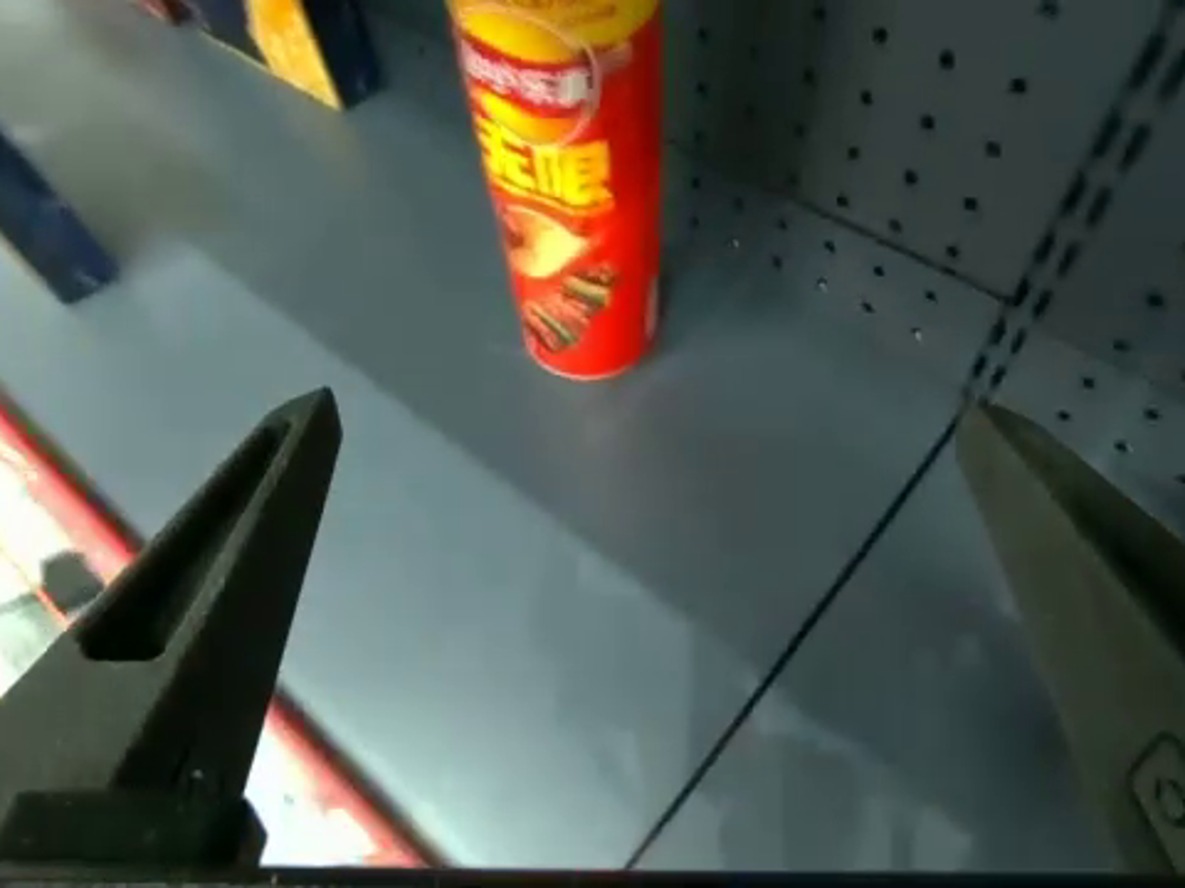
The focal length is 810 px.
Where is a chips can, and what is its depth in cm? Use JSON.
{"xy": [559, 57], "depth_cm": 24.2}
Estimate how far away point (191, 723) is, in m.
0.077
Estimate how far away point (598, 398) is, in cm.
39.6
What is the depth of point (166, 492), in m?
0.376
